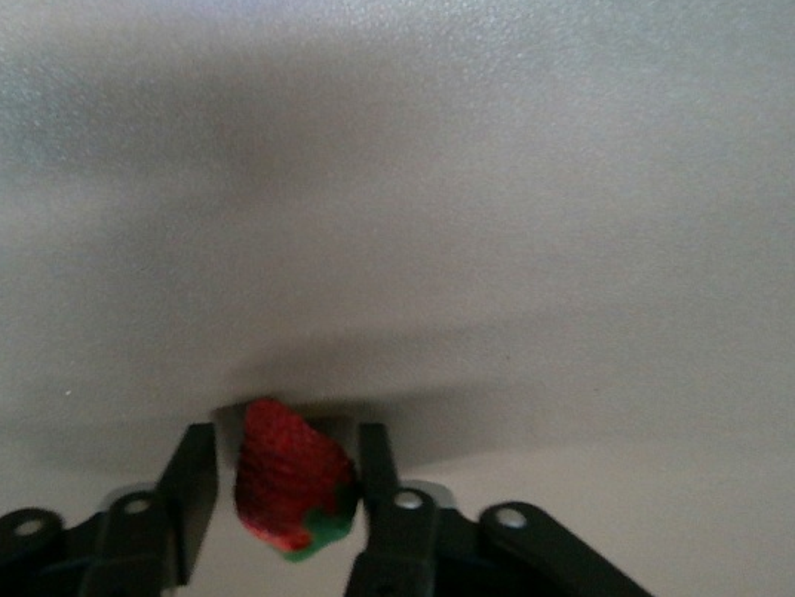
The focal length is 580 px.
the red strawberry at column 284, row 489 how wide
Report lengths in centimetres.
3.3 centimetres
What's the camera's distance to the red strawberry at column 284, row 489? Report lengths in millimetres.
134 millimetres
